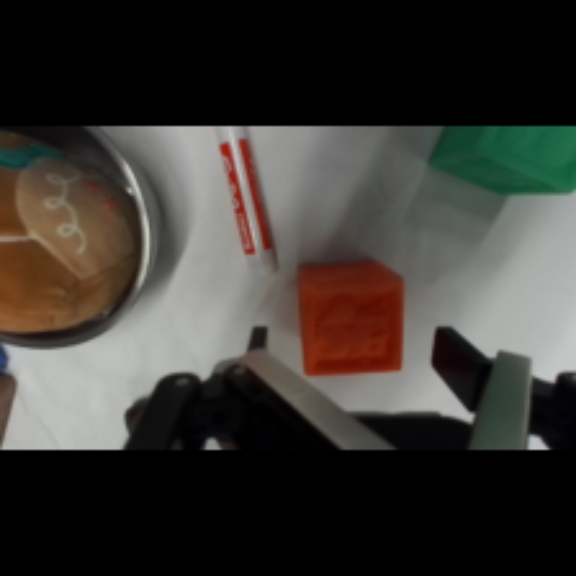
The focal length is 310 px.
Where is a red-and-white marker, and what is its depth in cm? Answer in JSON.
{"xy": [248, 196], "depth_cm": 18.7}
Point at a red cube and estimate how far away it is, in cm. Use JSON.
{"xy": [351, 317], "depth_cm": 17.0}
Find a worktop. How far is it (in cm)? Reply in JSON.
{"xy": [194, 348], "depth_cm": 23.0}
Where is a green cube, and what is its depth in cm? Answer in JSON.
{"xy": [507, 158], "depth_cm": 14.8}
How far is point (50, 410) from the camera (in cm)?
24.4
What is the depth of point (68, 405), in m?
0.243
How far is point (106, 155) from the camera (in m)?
0.160
